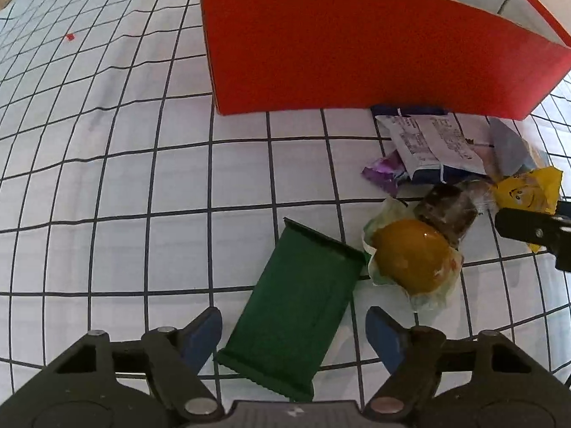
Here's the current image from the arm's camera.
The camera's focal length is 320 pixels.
Input: Imagine showing someone this image flipped left-to-right; which object would they see farther right, the green packet seen at column 298, row 306 or the orange wrapped cake?
Output: the green packet
Input: Cutting the photo along a vertical line between the green packet seen at column 298, row 306 and the dark brown wrapped snack, which half, right or left, would the green packet seen at column 298, row 306 end up in?
Output: left
Input: Pulling the dark brown wrapped snack to centre it in the picture: is the leading edge its right or left side?
Output: left
Input: If this photo were rotated 180 degrees, which side would the purple wrapper be on, right or left?
Output: left
Input: Cropping away the upper part of the picture bit by bit, which of the green packet seen at column 298, row 306 or the dark brown wrapped snack is the last to remain?
Output: the green packet
Input: Rotate the picture 90 degrees anticlockwise: which edge, top or bottom, is the purple wrapper now closer to?
Output: top
